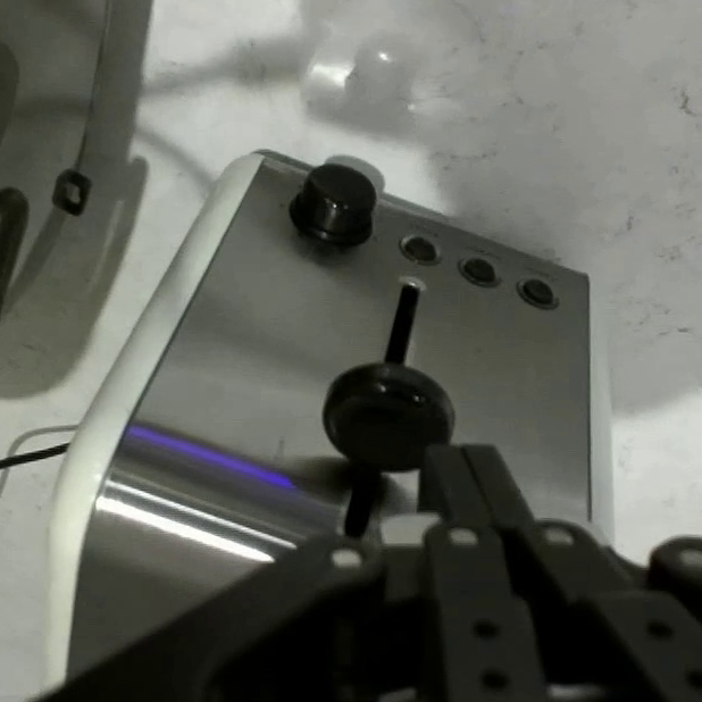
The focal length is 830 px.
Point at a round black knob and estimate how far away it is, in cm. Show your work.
Location: (334, 206)
Opposite edges: (323, 241), (348, 167)
Apparent span = sqrt((348 - 323)**2 + (241 - 167)**2) = 78 px
Physical span ~ 2.7 cm
Distance = focal length * physical span / apparent span = 830 * 2.7 / 78 = 28.7 cm
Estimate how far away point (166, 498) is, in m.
0.213
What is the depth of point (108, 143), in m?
0.350
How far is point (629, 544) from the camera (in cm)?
45.0
